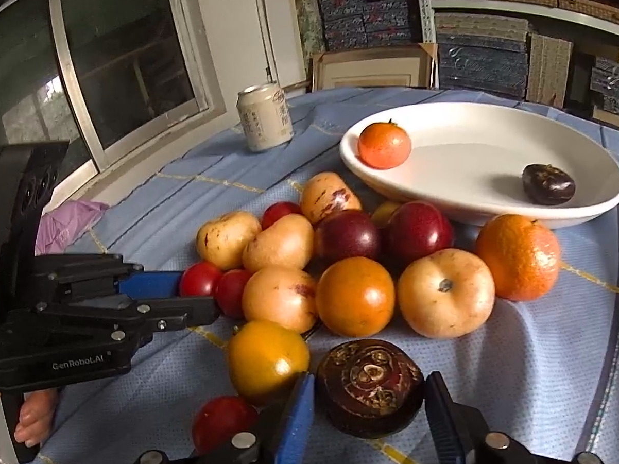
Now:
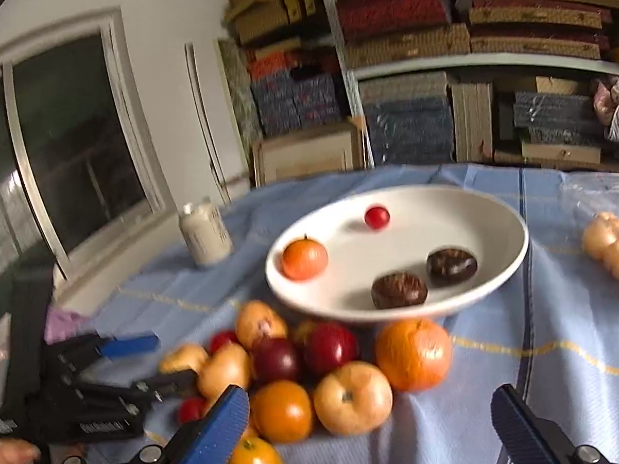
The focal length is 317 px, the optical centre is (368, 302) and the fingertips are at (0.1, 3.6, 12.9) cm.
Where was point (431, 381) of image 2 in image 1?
[536, 291]
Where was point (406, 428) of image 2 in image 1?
[508, 339]
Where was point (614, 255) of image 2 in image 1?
out of view
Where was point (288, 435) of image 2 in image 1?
[359, 324]
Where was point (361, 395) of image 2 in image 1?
[464, 287]
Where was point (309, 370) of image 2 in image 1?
[394, 253]
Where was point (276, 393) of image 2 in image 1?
[351, 271]
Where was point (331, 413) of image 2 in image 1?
[422, 303]
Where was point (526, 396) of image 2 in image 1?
out of view
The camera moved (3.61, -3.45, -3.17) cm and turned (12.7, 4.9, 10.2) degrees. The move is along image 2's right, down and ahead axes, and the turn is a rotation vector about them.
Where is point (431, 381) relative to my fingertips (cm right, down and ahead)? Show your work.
Same point in image 1: (536, 291)
Lens distortion: too large to triangulate
Depth by eye ≈ 18.0 cm
Right of the camera ≈ 3.7 cm
Down from the camera ≈ 4.7 cm
From the fingertips = (right, down, depth) - fingertips = (3.7, 4.7, 18.0) - (0.1, 3.6, 12.9) = (3.6, 1.1, 5.1) cm
Would the fingertips close on that exact spot? no
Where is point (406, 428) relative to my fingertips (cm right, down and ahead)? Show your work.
Same point in image 1: (508, 339)
Lens distortion: small
With the camera's turn undone = (508, 339) rotated by (-12.7, -4.9, -10.2) degrees = (492, 386)
Shift in x = 492 - 406 = 86 px
Pixels from centre = 492 - 368 = 124 px
Depth = (focal length × move right - pixels from centre × move ahead) / shift = (317 × 3.61 - 124 × (-3.17)) / 86 = (1144.37 - (-393.08)) / 86 = 1537.45 / 86 = 17.9 cm
Right of the camera ≈ 2.3 cm
Down from the camera ≈ 7.6 cm
From the fingertips = (right, down, depth) - fingertips = (2.3, 7.6, 17.9) - (0.1, 3.6, 12.9) = (2.2, 4.0, 5.0) cm
Would the fingertips close on that exact spot? no
